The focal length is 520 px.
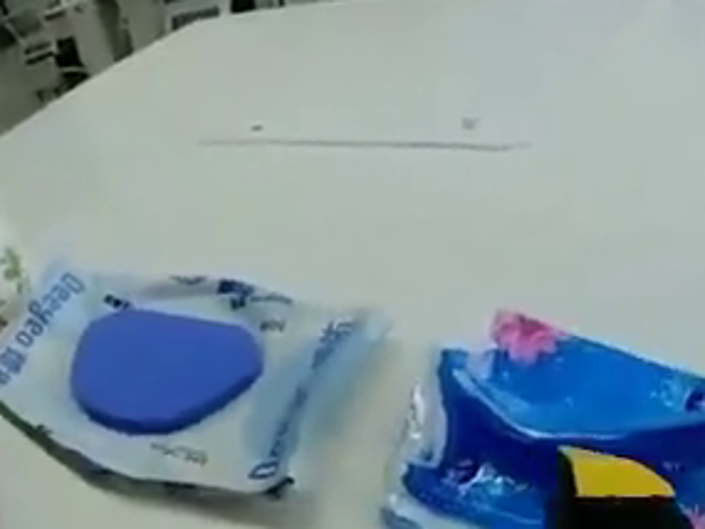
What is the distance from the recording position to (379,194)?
350 mm

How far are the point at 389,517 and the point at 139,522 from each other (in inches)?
3.97

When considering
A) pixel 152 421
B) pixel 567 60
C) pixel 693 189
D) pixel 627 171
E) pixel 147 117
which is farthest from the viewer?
pixel 147 117

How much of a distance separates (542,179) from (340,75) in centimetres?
30.6

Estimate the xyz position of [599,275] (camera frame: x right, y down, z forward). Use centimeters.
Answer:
(13.3, 0.8, 25.6)

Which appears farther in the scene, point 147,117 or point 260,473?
point 147,117

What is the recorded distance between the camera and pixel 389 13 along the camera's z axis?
2.529ft

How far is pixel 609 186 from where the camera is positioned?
0.315 m

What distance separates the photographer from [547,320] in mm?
241

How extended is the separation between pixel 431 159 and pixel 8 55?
221.56 inches

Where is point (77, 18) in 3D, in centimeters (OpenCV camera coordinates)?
(-224.7, -207.1, 356.2)

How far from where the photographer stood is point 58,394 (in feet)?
0.771

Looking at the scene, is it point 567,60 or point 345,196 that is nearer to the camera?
point 345,196

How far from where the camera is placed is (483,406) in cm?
17.9

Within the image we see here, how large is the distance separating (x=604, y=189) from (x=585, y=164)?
34mm

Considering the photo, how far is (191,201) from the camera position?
0.387m

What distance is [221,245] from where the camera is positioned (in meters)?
0.331

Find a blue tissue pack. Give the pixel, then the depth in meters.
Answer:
(575, 431), 0.162 meters
